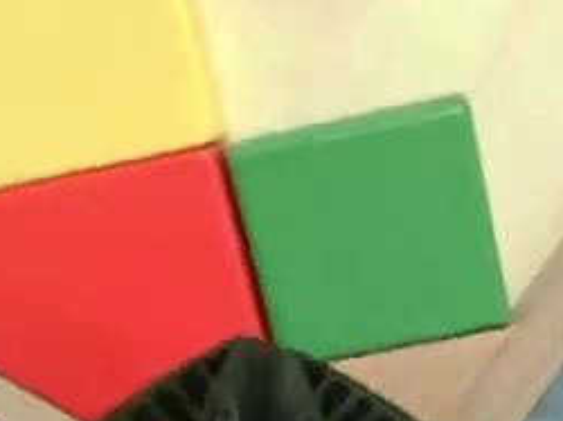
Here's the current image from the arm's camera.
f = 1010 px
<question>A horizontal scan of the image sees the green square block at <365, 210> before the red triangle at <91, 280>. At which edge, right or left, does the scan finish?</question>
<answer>Left.</answer>
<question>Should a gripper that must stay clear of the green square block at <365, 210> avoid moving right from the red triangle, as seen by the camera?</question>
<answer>Yes.</answer>
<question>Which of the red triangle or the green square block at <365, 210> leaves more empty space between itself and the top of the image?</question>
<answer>The red triangle.</answer>
